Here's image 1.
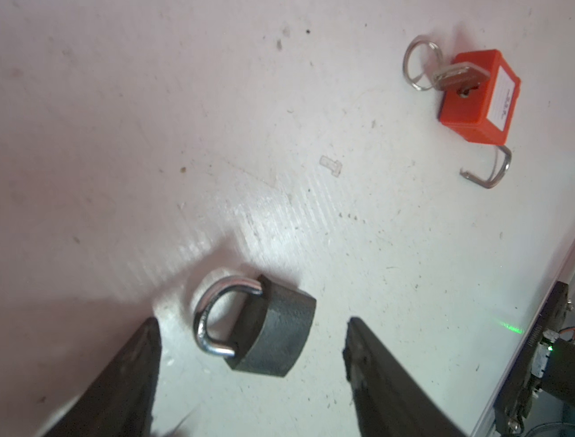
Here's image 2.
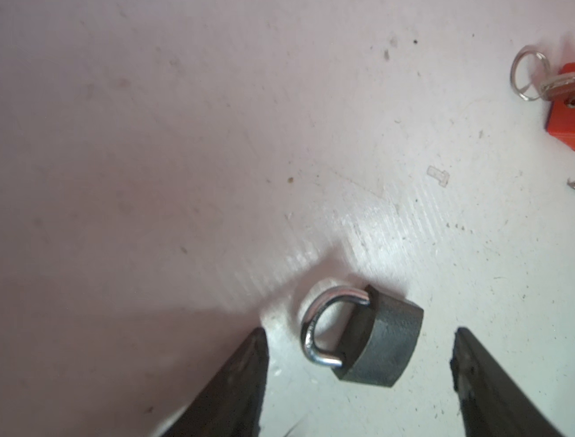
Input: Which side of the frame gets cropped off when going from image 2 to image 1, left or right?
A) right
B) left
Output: B)
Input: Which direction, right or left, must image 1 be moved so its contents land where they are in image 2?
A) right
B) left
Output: A)
